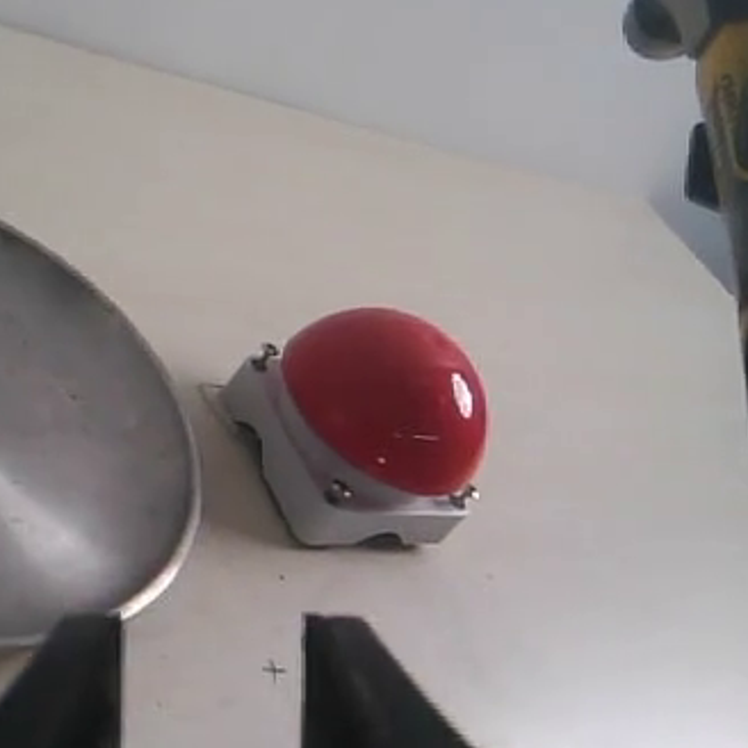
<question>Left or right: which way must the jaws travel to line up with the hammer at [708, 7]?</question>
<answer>My answer: right.</answer>
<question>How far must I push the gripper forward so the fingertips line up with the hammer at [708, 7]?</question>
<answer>About 0.208 m, forward only.</answer>
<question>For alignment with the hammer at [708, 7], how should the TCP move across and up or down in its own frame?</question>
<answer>Move 0.127 m to the right and 0.063 m up.</answer>
